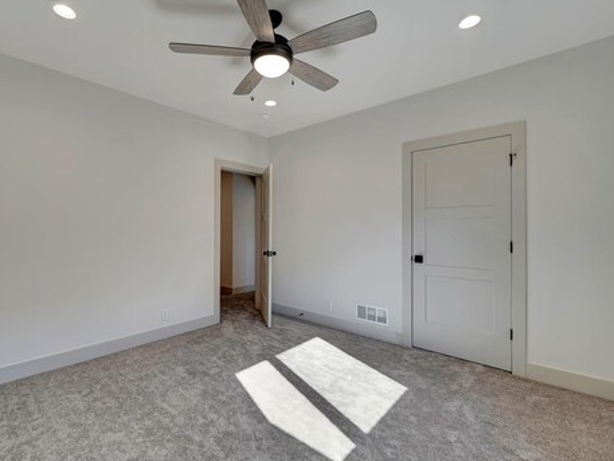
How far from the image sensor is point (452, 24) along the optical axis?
236 centimetres

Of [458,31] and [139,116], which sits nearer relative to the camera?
[458,31]

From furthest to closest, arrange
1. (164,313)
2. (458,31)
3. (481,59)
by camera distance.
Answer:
(164,313)
(481,59)
(458,31)

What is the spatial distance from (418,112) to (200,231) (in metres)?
2.88

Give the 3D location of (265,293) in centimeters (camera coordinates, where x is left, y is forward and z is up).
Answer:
(60, 420, -86)

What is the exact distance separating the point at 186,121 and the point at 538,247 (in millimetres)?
3819

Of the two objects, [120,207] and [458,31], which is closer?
[458,31]

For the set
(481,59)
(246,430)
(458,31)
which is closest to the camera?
(246,430)

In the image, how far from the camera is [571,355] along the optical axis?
2.81 metres

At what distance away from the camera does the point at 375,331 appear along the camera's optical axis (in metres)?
3.78

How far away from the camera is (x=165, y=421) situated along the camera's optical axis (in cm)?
199

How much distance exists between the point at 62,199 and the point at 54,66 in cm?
119

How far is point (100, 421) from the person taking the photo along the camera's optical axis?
6.33 feet

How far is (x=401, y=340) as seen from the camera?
360 cm

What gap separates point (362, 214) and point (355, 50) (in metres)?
1.87

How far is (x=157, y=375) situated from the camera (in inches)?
102

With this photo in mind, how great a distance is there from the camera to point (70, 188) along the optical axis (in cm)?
268

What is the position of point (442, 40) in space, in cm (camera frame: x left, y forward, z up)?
(-101, 255, 146)

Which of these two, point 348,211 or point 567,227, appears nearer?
point 567,227

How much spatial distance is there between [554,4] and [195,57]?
8.28 feet

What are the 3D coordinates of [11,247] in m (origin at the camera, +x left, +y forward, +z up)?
(2.51, 2.32, -0.15)

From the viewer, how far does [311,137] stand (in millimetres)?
4378

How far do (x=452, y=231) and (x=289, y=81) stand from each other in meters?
2.18
